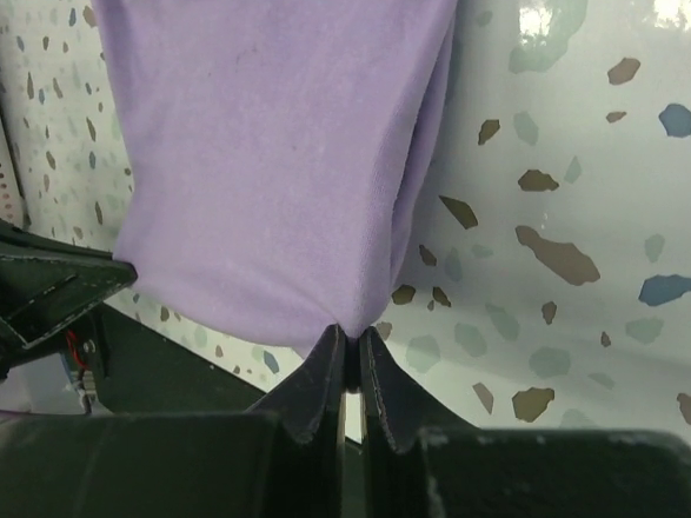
Q1. please estimate depth for pixel [32, 329]
(a) 105cm
(b) 30cm
(c) 56cm
(d) 16cm
A1. b

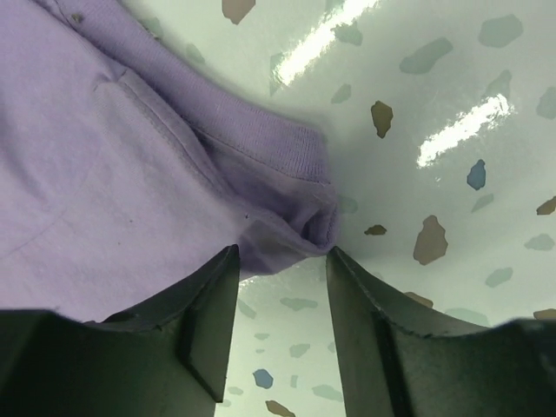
Q2. please estimate depth for pixel [201, 303]
(a) 13cm
(b) 8cm
(c) 6cm
(d) 19cm
A2. b

